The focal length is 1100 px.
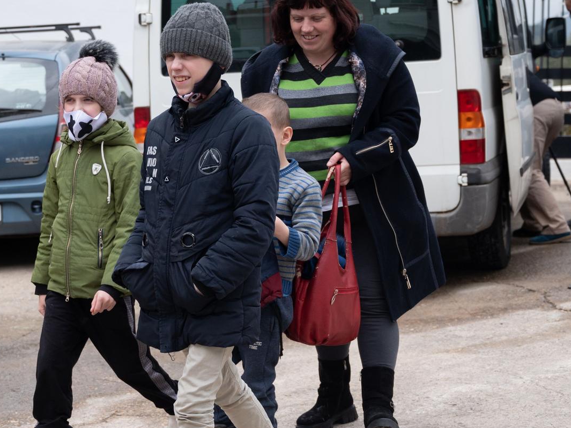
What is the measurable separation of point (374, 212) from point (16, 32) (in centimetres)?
595

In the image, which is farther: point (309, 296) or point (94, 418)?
point (94, 418)

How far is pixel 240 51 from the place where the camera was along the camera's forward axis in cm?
643

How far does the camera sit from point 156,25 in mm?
6627

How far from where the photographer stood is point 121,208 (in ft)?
12.2

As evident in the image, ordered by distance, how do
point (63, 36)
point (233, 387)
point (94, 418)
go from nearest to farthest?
1. point (233, 387)
2. point (94, 418)
3. point (63, 36)

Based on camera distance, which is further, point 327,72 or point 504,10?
point 504,10

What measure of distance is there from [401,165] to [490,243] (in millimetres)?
3478

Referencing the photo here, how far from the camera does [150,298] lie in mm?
3189

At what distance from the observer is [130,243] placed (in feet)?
10.9

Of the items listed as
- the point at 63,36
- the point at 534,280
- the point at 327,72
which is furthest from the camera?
the point at 63,36

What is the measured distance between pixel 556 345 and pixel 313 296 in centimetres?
212

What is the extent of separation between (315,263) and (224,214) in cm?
60

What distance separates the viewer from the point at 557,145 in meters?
13.2

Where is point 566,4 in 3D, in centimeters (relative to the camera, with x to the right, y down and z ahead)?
(214, -161, 858)

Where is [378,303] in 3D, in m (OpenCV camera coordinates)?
(0.33, 0.32, 3.96)

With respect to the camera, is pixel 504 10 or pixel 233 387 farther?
pixel 504 10

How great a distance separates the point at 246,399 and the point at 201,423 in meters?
0.23

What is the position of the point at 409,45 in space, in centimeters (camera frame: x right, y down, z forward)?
(71, -96, 632)

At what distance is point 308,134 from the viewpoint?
12.9ft

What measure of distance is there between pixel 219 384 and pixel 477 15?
12.2ft

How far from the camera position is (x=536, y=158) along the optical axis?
28.2ft

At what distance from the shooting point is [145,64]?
22.1 ft
